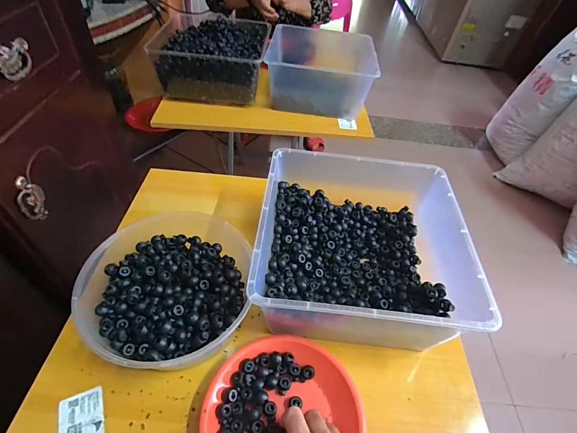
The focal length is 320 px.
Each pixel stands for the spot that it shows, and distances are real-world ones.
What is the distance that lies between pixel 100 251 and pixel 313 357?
33.1cm

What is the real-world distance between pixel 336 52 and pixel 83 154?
783 millimetres

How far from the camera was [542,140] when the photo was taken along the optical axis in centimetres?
130.1

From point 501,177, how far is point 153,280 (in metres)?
1.538

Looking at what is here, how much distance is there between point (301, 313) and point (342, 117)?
0.640m

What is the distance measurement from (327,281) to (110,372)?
338 mm

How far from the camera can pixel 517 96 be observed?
139.0cm

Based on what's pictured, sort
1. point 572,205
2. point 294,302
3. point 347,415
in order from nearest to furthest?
point 294,302 < point 347,415 < point 572,205

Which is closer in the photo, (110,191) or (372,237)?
(372,237)

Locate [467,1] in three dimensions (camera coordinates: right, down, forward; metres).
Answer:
(1.069, -1.282, 1.909)

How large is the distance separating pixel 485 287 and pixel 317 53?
0.918 metres

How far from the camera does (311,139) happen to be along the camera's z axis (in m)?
1.524

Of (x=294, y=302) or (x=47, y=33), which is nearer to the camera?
(x=294, y=302)

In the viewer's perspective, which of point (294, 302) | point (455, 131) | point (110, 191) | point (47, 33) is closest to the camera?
point (294, 302)

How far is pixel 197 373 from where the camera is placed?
0.438 meters

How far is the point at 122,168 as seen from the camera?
2.677ft

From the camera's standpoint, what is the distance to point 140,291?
0.448m

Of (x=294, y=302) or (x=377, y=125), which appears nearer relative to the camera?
(x=294, y=302)

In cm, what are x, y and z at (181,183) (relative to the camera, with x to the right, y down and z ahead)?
(-23.4, -7.3, 69.8)

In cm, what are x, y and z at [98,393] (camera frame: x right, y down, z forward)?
(-24.8, 23.0, 41.6)

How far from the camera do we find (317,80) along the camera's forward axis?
0.843 m

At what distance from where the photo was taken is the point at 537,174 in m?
1.286

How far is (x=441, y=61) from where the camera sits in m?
2.179
